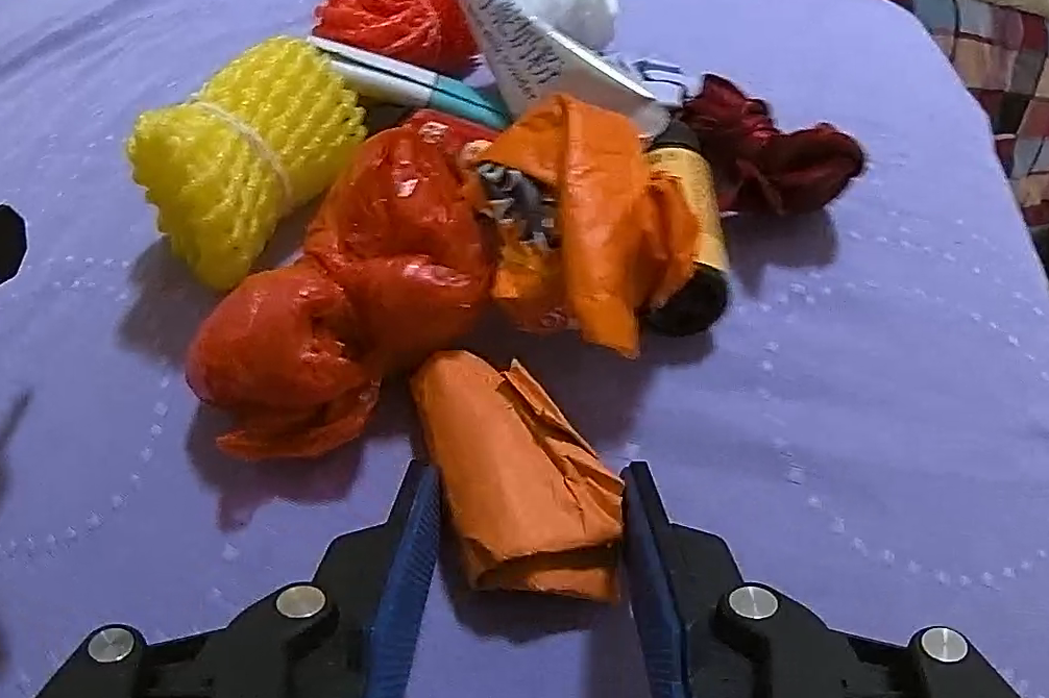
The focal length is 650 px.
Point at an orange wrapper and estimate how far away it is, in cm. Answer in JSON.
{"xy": [522, 485], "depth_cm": 11.2}
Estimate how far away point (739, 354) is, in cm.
15.4
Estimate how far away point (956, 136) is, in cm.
23.0
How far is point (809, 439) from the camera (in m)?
0.14
